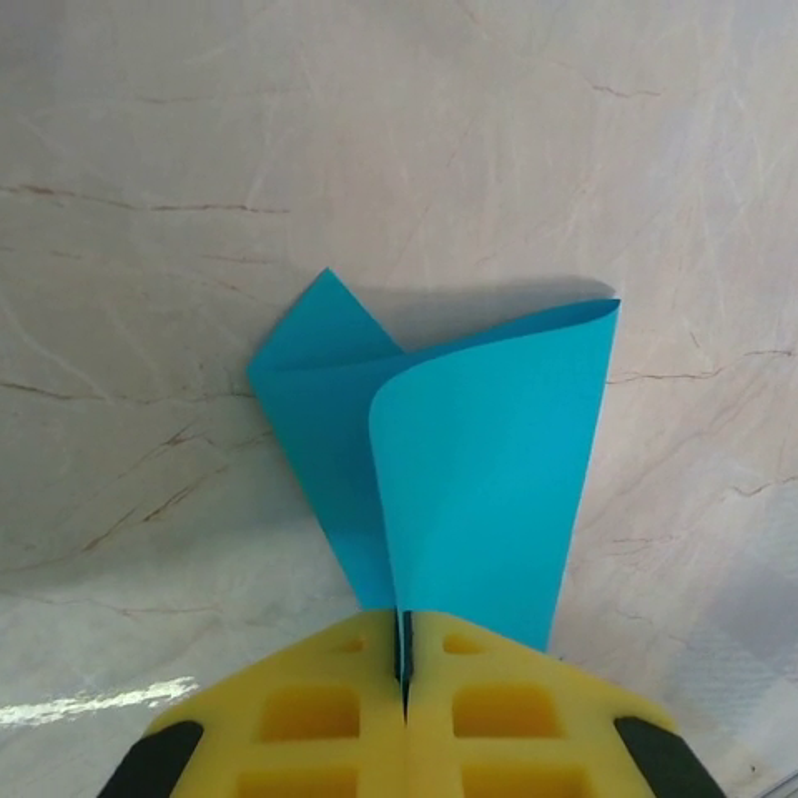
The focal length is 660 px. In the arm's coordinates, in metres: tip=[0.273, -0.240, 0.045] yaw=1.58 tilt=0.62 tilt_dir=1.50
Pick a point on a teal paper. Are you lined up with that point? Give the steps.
Teal paper: pixel (439, 458)
Going straight down, the gripper lands at: (310, 542)
Offset right in the image ~ 0.025 m
Offset up in the image ~ 0.011 m
Image right, in the arm's axes = (cos(yaw), sin(yaw)) = (cos(1.58), sin(1.58)) = (-0.009, 1.000)
Image up, in the arm's axes = (-sin(yaw), cos(yaw)) = (-1.000, -0.009)
Move = offset right * image right + offset up * image up = 0.025 * (-0.009, 1.000) + 0.011 * (-1.000, -0.009) = (-0.011, 0.025) m
Goal = tip + move = (0.273, -0.240) + (-0.011, 0.025) = (0.262, -0.215) m
Length of the move = sqrt((-0.011)**2 + 0.025**2) = 0.027 m
Lined up (within 0.02 m)? 0.027 >= 0.02, so no
